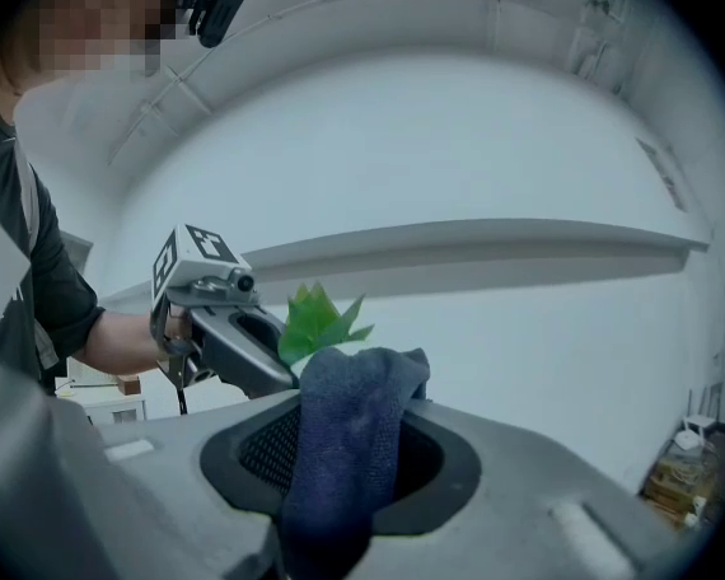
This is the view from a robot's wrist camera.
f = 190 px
closest between the cloth at (346, 467) and pixel (454, 150)	The cloth at (346, 467)
pixel (469, 319) distance from viewpoint	21 in
pixel (431, 151) z distance from camera	20 in
pixel (310, 157) camera range	24 in
distance between the cloth at (346, 467) and pixel (431, 151)	28 in
sensor-to-pixel (370, 430) distance	3 in
distance from camera to pixel (296, 206)	22 in
